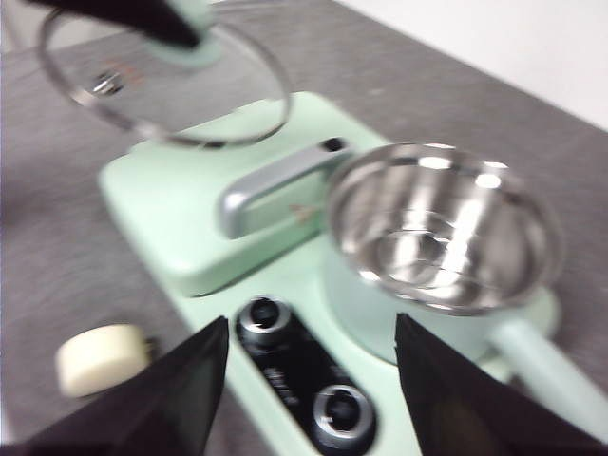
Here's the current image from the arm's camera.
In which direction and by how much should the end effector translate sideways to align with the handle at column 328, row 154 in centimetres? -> right 1.4
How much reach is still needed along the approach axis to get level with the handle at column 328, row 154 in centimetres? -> 25.2
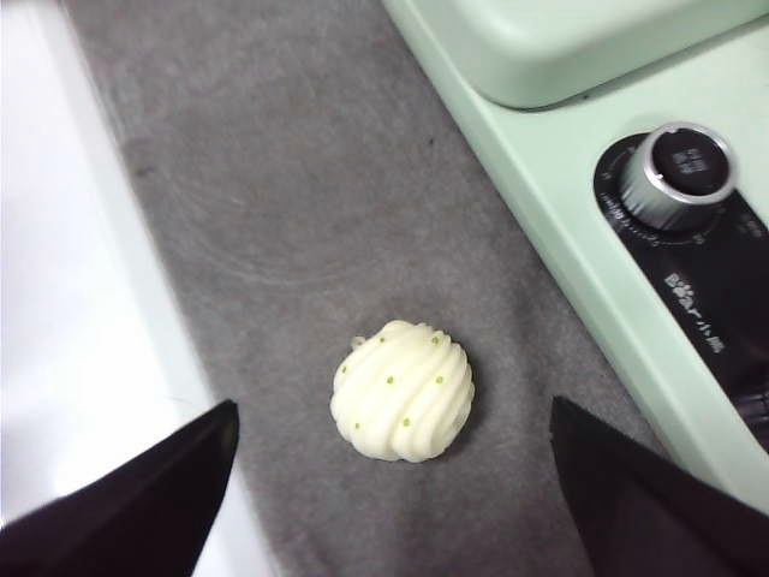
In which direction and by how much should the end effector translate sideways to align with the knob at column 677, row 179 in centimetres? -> right 9.3
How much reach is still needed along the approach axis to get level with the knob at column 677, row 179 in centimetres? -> 7.7
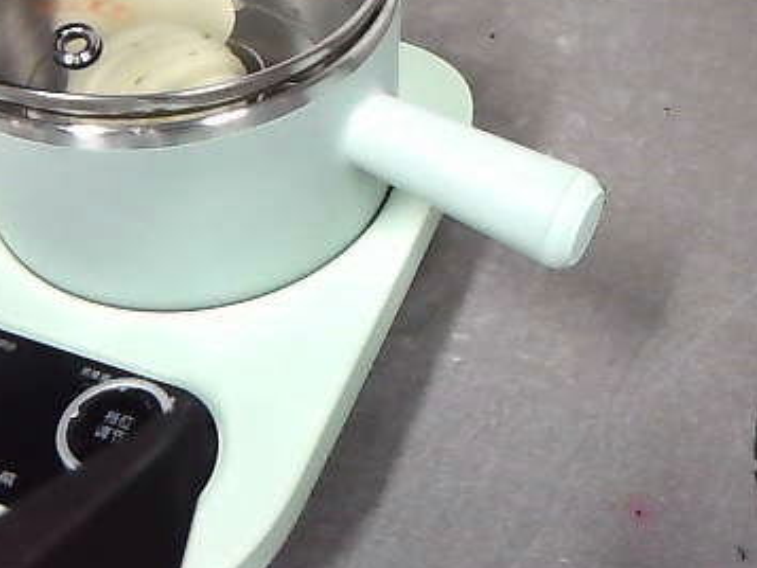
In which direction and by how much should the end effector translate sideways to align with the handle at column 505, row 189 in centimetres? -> right 0.8
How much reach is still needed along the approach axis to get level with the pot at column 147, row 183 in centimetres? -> 15.7
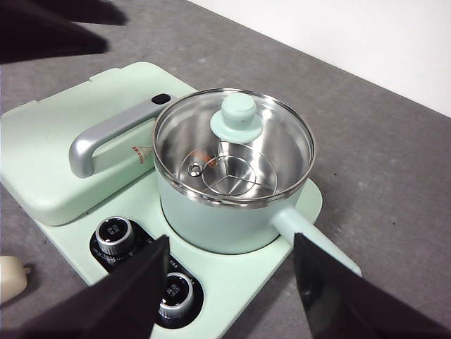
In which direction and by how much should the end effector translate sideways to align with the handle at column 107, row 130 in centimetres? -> left 12.6
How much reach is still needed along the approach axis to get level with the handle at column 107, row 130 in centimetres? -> 21.3
